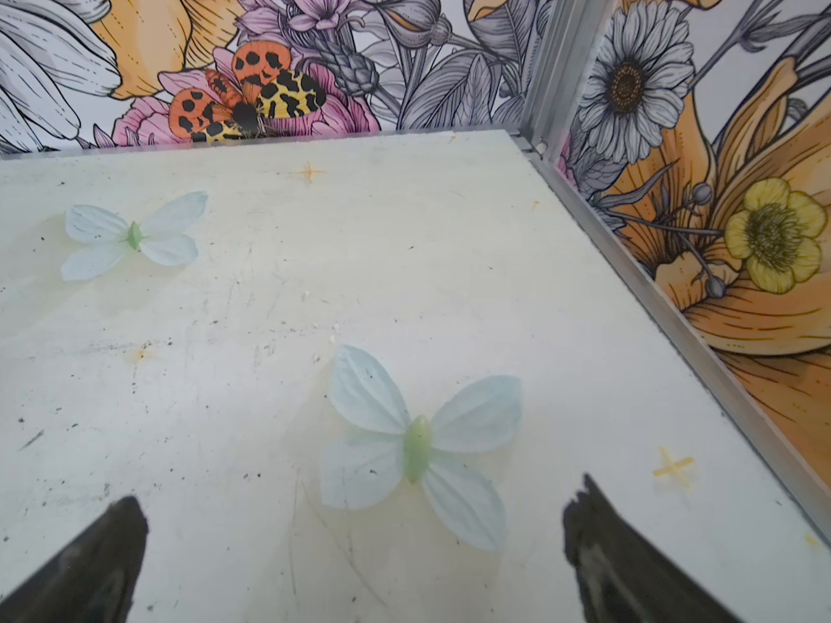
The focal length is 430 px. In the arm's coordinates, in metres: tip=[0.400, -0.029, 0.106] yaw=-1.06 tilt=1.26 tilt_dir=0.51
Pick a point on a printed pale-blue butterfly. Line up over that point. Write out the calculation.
Printed pale-blue butterfly: pixel (419, 446)
Where the gripper would land: (349, 610)
Error right in the image ≈ 0.034 m
Error up in the image ≈ 0.061 m
Image right, in the arm's axes = (cos(yaw), sin(yaw)) = (cos(-1.06), sin(-1.06)) = (0.489, -0.872)
Image up, in the arm's axes = (-sin(yaw), cos(yaw)) = (0.872, 0.489)
Move = error right × image right + error up × image up = 0.034 × (0.489, -0.872) + 0.061 × (0.872, 0.489) = (0.070, 0.000) m
Target = tip + move = (0.400, -0.029) + (0.070, 0.000) = (0.470, -0.029) m
Distance to move = √(0.070² + 0.000²) = 0.070 m
Lined up to begin with (within 0.02 m)? 0.070 ≥ 0.02, so no
